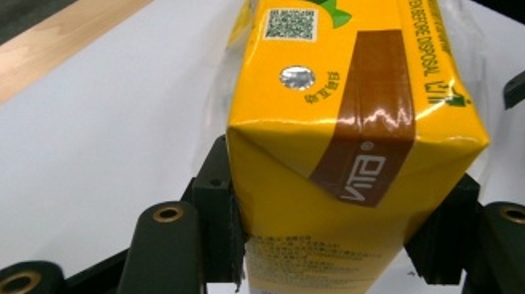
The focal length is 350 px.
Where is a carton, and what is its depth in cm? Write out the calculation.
Location: (348, 120)
Edge pixels: (228, 135), (485, 135)
Size in the image = 485 - 228 = 257 px
Actual size ≈ 4.4 cm
Distance = focal length * actual size / size in the image = 350 * 4.4 / 257 = 6.0 cm
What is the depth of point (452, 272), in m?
0.081
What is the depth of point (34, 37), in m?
0.334
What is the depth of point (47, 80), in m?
0.288
